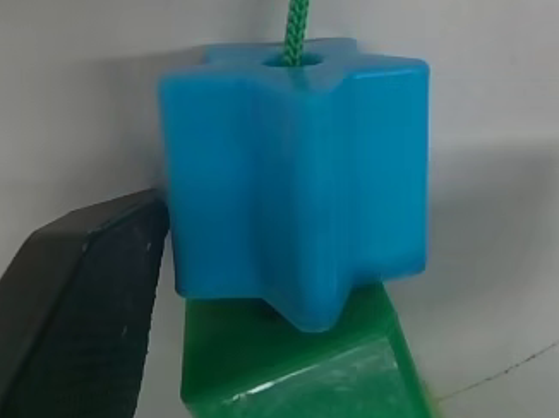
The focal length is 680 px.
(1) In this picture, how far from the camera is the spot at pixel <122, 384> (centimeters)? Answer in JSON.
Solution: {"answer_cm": 8.4}
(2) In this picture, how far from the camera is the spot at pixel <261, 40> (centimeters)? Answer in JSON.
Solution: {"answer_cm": 9.9}
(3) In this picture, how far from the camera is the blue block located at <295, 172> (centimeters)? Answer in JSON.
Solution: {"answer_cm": 7.7}
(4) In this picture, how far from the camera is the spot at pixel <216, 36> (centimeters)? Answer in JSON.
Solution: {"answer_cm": 9.9}
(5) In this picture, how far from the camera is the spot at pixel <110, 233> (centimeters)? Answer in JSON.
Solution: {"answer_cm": 8.0}
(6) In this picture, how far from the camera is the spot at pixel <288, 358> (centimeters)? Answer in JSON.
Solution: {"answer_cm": 8.8}
